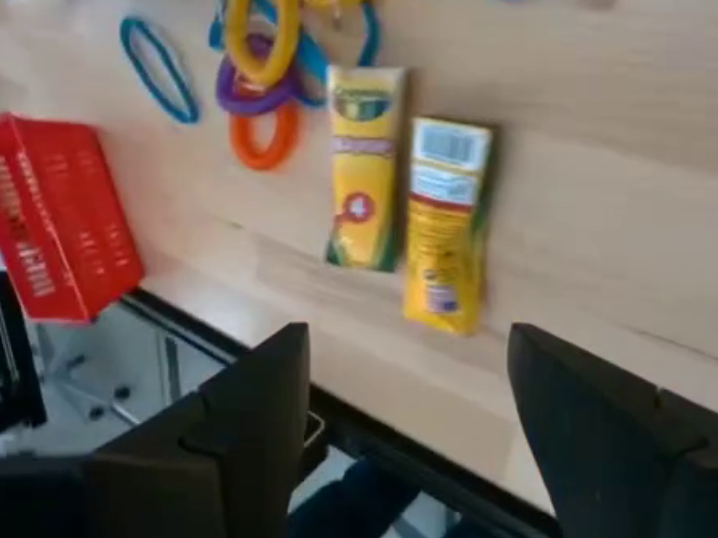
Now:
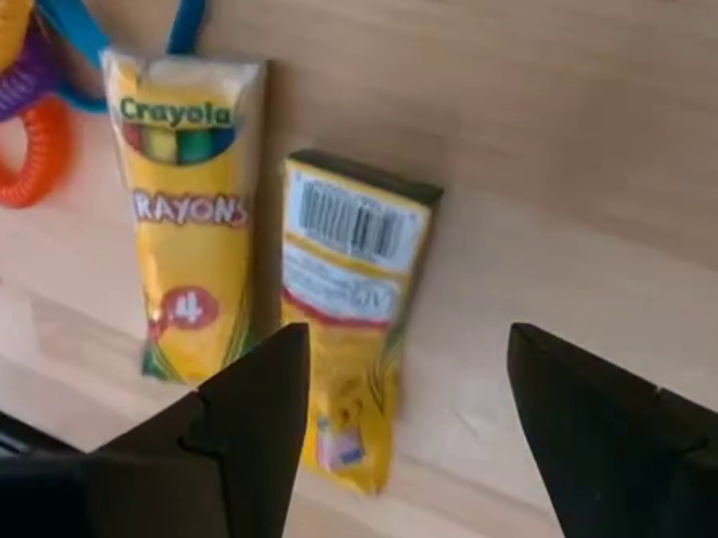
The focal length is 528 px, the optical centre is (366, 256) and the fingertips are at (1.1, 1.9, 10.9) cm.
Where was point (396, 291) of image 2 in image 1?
[474, 182]
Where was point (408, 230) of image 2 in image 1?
[480, 144]
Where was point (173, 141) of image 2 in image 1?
[357, 108]
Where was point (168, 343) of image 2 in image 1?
[345, 232]
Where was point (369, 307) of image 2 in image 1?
[459, 195]
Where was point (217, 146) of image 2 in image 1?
[380, 110]
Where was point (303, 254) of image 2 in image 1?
[423, 168]
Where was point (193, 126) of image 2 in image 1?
[368, 100]
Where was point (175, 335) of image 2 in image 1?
[349, 226]
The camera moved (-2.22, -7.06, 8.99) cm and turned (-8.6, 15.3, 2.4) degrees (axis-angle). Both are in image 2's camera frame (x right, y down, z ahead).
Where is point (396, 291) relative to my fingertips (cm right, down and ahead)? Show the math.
Match in image 1: (474, 182)
Lens distortion: small
Corrected for the turn = (474, 182) rotated by (8.6, -15.3, -2.4) degrees = (328, 99)
Parallax in y = 99 − 291 = -192 px
Pixels from centre = 99 − 256 = -157 px
Depth = (focal length × move down − pixels from centre × move ahead) ÷ parallax = (528 × (-7.06) − (-157) × 8.99) ÷ (-192) = (-3727.68 − (-1411.43)) ÷ (-192) = -2316.25 ÷ (-192) = 12.1 cm
Right of the camera = (x − centre x) × depth ÷ focal length = (396 − 366) × 12.1 ÷ 528 = 0.7 cm
Down from the camera = (y − centre y) × depth ÷ focal length = (291 − 256) × 12.1 ÷ 528 = 0.8 cm
Offset = (right, down, depth) − fingertips = (0.7, 0.8, 12.1) − (1.1, 1.9, 10.9) = (-0.4, -1.1, 1.2) cm
Would the fingertips close on that exact spot? maybe
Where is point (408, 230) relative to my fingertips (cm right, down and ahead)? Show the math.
Match in image 1: (480, 144)
Lens distortion: small
Corrected for the turn = (480, 144) rotated by (8.6, -15.3, -2.4) degrees = (332, 59)
Parallax in y = 59 − 230 = -171 px
Pixels from centre = 59 − 256 = -197 px
Depth = (focal length × move down − pixels from centre × move ahead) ÷ parallax = (528 × (-7.06) − (-197) × 8.99) ÷ (-171) = (-3727.68 − (-1771.03)) ÷ (-171) = -1956.65 ÷ (-171) = 11.4 cm
Right of the camera = (x − centre x) × depth ÷ focal length = (408 − 366) × 11.4 ÷ 528 = 0.9 cm
Down from the camera = (y − centre y) × depth ÷ focal length = (230 − 256) × 11.4 ÷ 528 = -0.6 cm
Offset = (right, down, depth) − fingertips = (0.9, -0.6, 11.4) − (1.1, 1.9, 10.9) = (-0.2, -2.5, 0.5) cm
Would the fingertips close on that exact spot? no
